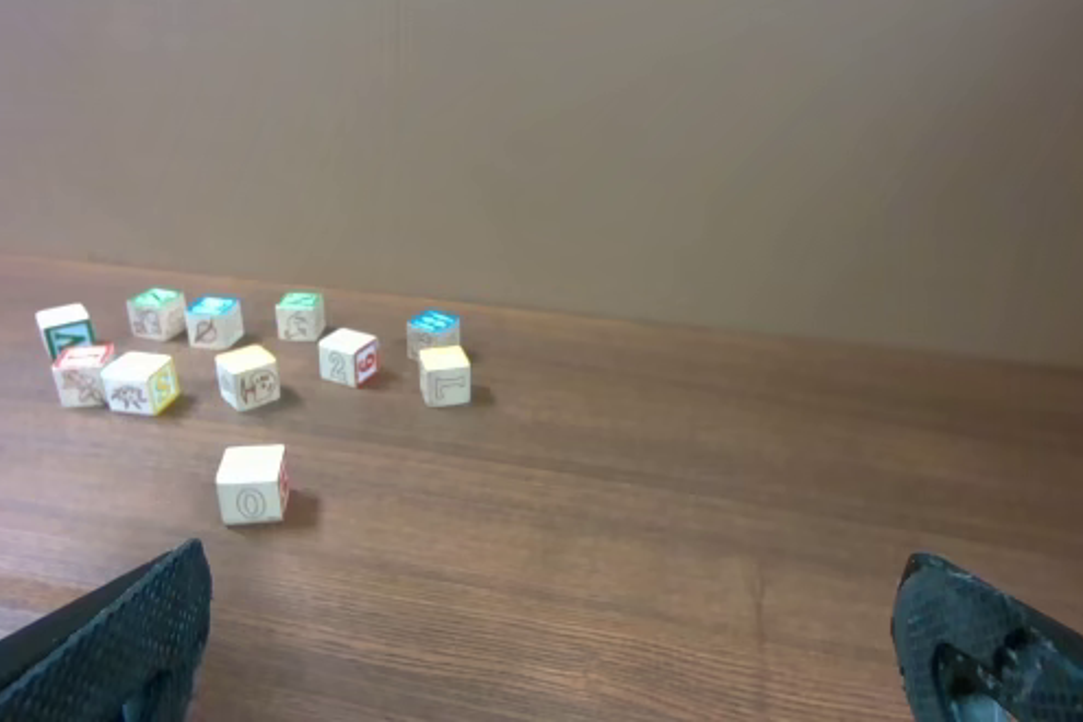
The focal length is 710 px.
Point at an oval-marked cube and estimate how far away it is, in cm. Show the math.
Pixel: (138, 381)
Edge pixels: (140, 353), (140, 412)
Span in the image = 412 - 353 = 59 px
Physical span ≈ 3.8 cm
Depth = focal length · physical span / span in the image = 710 · 3.8 / 59 = 45.7 cm
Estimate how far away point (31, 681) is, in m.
0.06
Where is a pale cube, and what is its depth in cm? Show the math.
Pixel: (250, 480)
Edge pixels: (250, 448), (255, 522)
Span in the image = √((255 - 250)² + (522 - 448)²) = 74 px
Physical span ≈ 3.8 cm
Depth = focal length · physical span / span in the image = 710 · 3.8 / 74 = 36.5 cm
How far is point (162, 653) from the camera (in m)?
0.08
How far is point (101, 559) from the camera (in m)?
0.34
